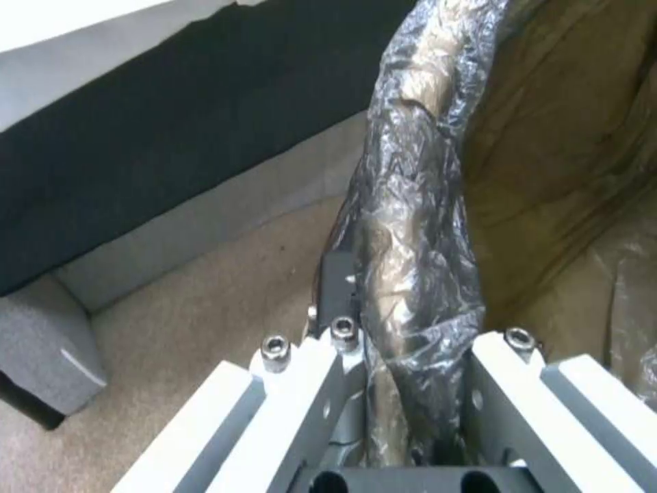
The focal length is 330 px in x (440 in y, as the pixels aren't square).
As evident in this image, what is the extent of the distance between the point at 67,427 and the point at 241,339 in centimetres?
22.9

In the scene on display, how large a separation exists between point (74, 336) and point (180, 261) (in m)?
0.14

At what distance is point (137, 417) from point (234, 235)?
220 mm

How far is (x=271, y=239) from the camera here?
55.2cm

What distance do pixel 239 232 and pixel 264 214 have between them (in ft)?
0.14

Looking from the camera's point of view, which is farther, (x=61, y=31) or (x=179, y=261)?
(x=179, y=261)

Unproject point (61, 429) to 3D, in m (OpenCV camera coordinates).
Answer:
(-0.340, 0.169, 0.429)

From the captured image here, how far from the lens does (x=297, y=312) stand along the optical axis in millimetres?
498

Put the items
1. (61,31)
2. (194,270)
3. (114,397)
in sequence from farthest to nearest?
(194,270) → (114,397) → (61,31)

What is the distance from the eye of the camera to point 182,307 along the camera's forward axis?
50.0 centimetres

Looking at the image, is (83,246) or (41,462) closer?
(83,246)

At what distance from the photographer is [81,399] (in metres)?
0.43

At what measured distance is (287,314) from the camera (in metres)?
0.50

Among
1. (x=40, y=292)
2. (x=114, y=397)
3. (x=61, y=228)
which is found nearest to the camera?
(x=61, y=228)

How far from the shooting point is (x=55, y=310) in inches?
15.17

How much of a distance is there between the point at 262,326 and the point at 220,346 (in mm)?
61

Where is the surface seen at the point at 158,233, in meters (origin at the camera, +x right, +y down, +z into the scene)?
(-0.226, -0.019, 0.450)

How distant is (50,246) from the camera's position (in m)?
0.31

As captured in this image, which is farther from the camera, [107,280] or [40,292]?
[107,280]

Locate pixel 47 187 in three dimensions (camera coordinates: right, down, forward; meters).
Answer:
(-0.244, -0.042, 0.292)

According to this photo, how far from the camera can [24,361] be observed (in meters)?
0.36

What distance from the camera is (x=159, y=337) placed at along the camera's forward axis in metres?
0.48

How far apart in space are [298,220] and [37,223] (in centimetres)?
34.2
